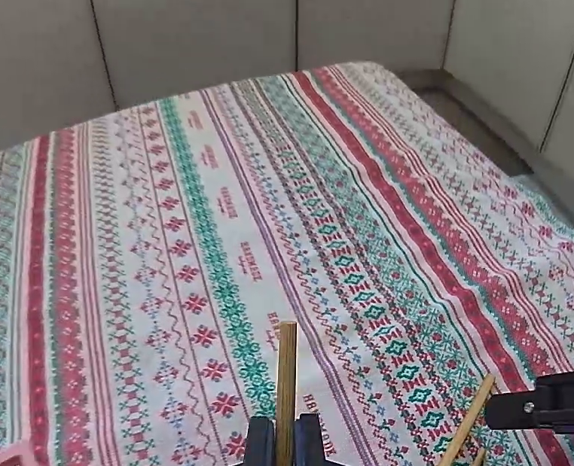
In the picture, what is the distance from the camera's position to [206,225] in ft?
1.246

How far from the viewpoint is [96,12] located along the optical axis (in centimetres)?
76.0

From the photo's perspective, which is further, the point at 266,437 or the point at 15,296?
the point at 15,296

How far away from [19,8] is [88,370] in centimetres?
75.3

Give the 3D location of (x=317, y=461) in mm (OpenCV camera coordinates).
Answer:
(7, 50, 93)

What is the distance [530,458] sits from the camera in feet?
0.775

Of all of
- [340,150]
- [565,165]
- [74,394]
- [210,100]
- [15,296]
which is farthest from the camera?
[565,165]

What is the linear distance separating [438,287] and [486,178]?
15.4 cm

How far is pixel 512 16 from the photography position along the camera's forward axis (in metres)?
0.833

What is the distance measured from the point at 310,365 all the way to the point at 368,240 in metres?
0.123

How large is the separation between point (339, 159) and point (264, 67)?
62.8cm

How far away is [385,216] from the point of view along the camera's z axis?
38.5 centimetres

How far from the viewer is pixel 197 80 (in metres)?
0.946

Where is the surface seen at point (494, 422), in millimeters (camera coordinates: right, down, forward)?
(107, 93, 205)

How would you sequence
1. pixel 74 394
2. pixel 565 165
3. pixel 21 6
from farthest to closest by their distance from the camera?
pixel 565 165, pixel 21 6, pixel 74 394

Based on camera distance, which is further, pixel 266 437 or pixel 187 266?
pixel 187 266

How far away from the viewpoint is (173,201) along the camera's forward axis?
1.313ft

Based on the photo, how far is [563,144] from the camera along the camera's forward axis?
815 millimetres

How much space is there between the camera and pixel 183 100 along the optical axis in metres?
0.523

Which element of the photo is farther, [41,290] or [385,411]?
[41,290]

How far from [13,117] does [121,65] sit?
0.251 meters

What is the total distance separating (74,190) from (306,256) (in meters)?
0.238

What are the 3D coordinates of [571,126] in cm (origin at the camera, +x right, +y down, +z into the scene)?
(55.7, -23.4, 78.0)
